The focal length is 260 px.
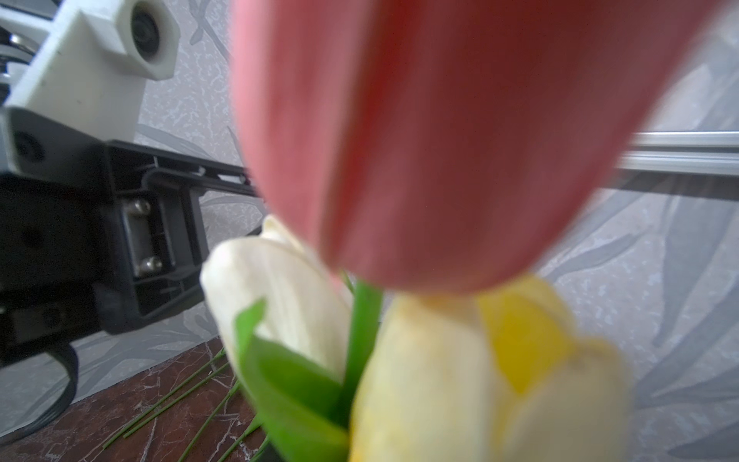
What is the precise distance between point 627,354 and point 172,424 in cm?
63.5

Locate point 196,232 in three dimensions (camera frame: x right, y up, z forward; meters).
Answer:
(-0.072, 0.000, 0.115)

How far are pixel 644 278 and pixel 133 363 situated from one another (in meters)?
0.875

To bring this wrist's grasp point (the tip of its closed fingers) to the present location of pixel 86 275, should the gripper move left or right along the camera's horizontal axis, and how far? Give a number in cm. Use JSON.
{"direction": "left", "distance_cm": 9.2}

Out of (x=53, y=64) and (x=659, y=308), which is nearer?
(x=53, y=64)

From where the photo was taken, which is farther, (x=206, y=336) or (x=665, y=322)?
(x=206, y=336)

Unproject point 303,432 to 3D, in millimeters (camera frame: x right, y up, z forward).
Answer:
(-14, -46, 64)

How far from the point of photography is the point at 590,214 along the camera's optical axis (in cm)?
28.6

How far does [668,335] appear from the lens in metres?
0.262

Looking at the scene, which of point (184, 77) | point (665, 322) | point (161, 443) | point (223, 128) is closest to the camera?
point (665, 322)

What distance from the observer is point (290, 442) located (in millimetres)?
61

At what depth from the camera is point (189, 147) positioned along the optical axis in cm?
55.9

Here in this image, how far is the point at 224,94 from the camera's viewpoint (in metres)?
0.579

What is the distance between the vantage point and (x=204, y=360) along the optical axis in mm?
535

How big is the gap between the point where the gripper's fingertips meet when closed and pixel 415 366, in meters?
0.052

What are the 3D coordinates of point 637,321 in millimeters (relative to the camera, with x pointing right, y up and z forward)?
(296, -88, 277)

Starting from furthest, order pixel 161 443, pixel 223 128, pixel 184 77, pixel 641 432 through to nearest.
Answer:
1. pixel 223 128
2. pixel 184 77
3. pixel 161 443
4. pixel 641 432

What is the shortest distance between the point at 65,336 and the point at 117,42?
0.107 m

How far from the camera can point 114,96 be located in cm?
11.4

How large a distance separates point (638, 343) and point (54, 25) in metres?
0.490

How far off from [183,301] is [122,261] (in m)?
0.024

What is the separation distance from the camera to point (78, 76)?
0.335 ft

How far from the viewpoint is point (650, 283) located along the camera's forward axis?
263 mm

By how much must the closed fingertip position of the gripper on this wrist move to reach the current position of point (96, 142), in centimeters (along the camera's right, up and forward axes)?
(-9.5, 8.1, 0.0)

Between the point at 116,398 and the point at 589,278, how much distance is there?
0.753 metres

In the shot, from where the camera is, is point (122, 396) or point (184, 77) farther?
point (184, 77)

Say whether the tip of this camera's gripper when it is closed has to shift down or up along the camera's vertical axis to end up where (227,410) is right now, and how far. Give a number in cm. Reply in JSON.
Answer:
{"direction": "down", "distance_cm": 22.9}
